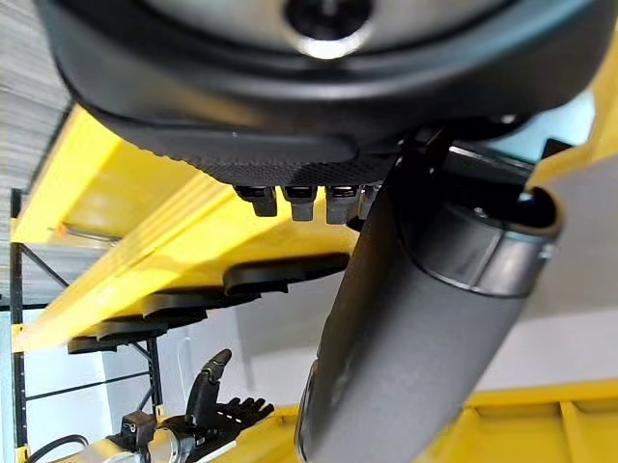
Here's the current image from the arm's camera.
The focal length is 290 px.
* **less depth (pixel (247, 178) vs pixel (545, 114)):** Pixel (545, 114)
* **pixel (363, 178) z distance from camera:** 8.6 centimetres
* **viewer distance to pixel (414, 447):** 8.5 centimetres
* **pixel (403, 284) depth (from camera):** 6.4 centimetres
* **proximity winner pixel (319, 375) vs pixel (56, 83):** Pixel (319, 375)
